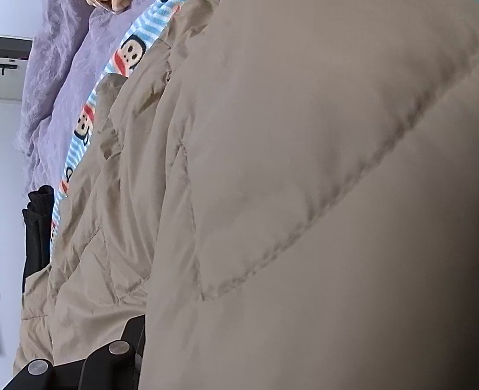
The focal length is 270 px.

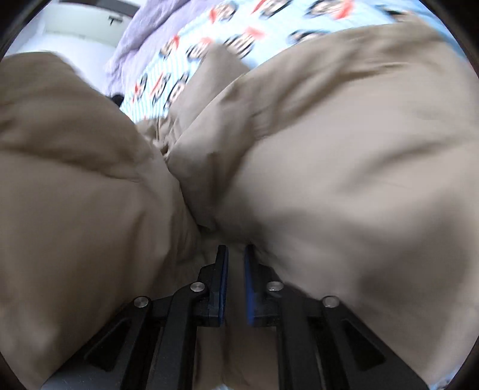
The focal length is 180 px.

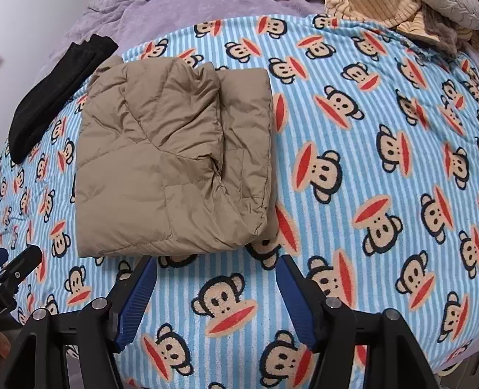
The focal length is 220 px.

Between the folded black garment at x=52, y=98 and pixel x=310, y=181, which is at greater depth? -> That would be the folded black garment at x=52, y=98.
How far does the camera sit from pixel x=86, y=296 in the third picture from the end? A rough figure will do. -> Its depth is about 0.17m.
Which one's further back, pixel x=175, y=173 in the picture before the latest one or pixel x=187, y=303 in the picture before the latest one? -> Looks like pixel x=175, y=173 in the picture before the latest one.
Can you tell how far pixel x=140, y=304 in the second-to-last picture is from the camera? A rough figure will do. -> It's about 0.07m away.
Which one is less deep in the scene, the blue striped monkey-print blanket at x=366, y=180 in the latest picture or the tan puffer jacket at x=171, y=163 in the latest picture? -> Should be the tan puffer jacket.
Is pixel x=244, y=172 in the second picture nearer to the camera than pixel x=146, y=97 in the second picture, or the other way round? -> It's pixel x=244, y=172 in the second picture.
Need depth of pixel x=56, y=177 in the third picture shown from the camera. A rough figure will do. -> It's roughly 0.38m from the lens.
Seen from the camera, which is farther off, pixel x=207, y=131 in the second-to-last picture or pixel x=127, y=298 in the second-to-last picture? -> Pixel x=207, y=131 in the second-to-last picture is further away.
